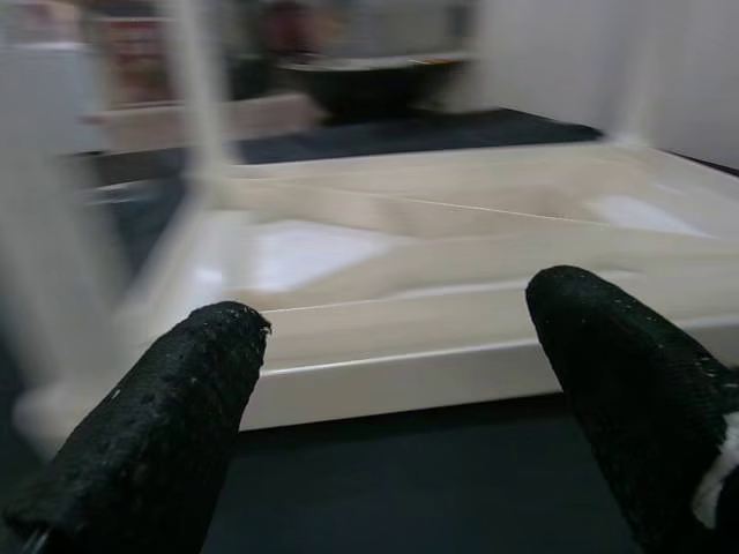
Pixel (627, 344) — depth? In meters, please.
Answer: 0.073 meters
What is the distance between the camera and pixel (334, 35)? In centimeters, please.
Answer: 96.6 centimeters
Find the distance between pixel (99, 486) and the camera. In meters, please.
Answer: 0.054 meters
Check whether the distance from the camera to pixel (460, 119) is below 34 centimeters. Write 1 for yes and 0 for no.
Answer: 0
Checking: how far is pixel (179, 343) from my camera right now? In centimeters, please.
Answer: 7.7 centimeters
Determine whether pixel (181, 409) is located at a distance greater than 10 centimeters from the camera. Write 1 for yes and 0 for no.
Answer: 0
